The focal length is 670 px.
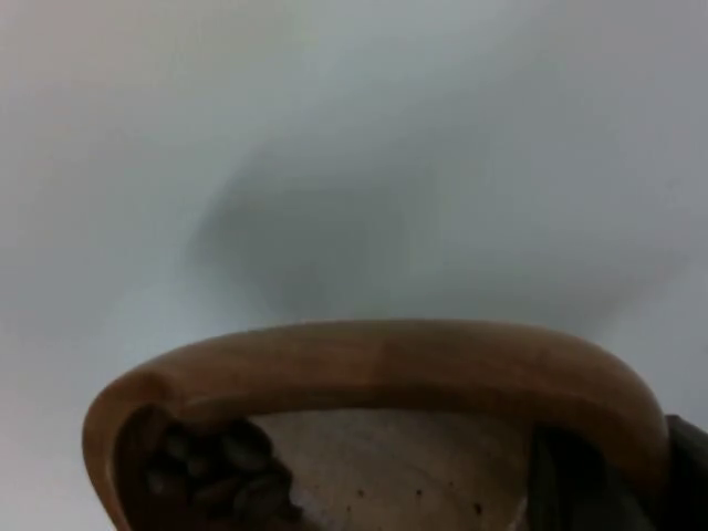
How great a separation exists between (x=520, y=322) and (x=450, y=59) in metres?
0.067

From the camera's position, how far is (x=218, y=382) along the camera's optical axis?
0.112m

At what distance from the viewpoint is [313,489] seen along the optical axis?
13.1cm

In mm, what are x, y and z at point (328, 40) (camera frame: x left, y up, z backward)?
(6, 58, -162)

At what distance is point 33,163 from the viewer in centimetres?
16.9

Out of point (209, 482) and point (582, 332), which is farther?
point (582, 332)

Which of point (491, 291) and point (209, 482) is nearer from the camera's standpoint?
point (209, 482)

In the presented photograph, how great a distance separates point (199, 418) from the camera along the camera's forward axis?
0.376 feet

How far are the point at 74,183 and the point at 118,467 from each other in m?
0.080

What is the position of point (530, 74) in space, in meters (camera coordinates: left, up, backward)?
(-0.042, 0.050, -0.161)

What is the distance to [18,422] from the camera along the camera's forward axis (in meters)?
0.182

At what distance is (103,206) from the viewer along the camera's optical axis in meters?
0.171

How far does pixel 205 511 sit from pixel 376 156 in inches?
3.54

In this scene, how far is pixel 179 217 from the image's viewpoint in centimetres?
17.0

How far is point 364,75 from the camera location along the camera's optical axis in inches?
6.40

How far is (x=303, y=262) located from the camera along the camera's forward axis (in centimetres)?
17.1

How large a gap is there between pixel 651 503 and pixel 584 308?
7.2 centimetres

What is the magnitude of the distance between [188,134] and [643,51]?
0.361ft

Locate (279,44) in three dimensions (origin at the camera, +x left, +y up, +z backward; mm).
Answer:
(18, 57, -162)

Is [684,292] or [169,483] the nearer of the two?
[169,483]
